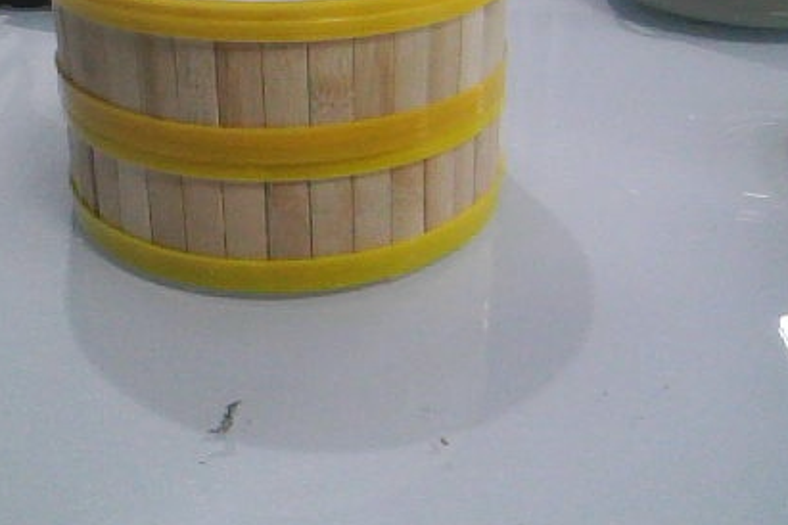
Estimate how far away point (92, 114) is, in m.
0.40
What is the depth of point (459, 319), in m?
0.39
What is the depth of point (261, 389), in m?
0.35
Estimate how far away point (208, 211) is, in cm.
38.9
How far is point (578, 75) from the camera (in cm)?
63.6
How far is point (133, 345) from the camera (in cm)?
37.6
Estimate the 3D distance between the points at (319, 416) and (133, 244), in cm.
12.2
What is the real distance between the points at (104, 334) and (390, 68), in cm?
15.8
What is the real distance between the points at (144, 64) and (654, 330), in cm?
23.2
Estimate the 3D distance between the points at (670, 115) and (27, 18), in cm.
49.6
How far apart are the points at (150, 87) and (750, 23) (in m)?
0.47
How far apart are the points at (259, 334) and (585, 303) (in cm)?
13.8
